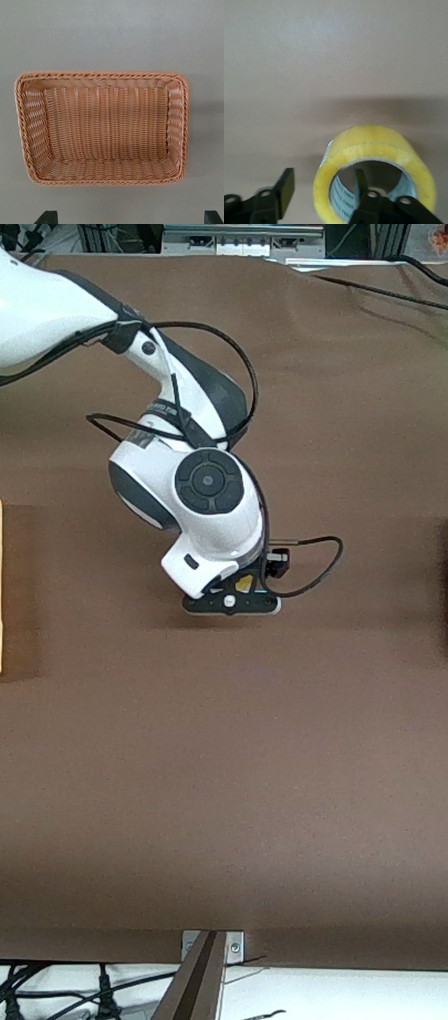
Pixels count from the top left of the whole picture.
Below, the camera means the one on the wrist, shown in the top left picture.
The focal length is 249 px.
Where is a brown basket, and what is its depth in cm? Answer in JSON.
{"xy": [103, 128], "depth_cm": 56.2}
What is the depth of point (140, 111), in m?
0.553
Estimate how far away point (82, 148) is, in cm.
57.3
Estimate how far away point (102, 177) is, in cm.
53.9
